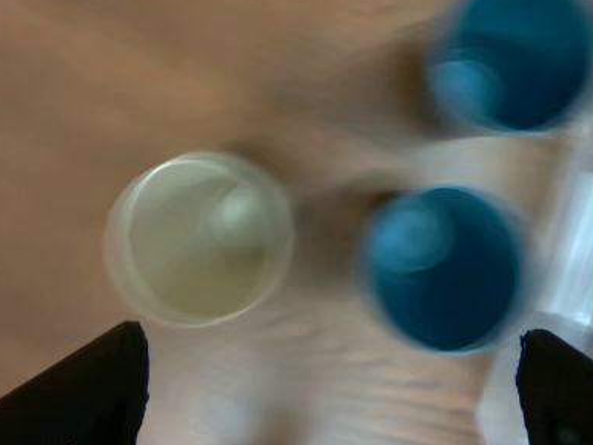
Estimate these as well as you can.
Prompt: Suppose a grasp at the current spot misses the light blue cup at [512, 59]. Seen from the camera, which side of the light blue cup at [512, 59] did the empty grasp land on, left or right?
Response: left

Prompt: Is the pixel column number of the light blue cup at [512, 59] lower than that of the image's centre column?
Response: no

